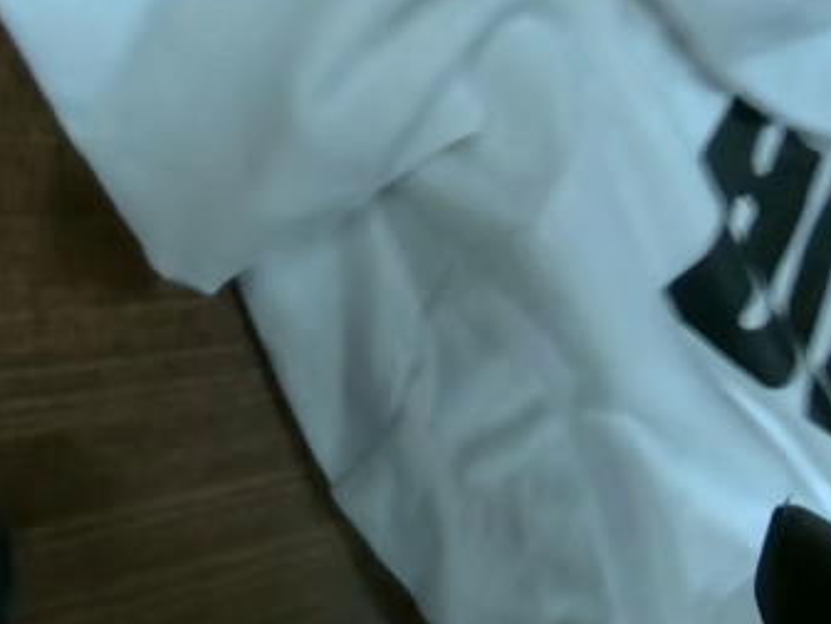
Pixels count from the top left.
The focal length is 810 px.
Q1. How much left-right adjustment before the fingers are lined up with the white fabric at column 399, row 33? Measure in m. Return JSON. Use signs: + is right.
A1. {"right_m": 0.002}

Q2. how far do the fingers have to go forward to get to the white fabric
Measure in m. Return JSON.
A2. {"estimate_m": 0.091}

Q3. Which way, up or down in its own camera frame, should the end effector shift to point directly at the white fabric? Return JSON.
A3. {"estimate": "up"}

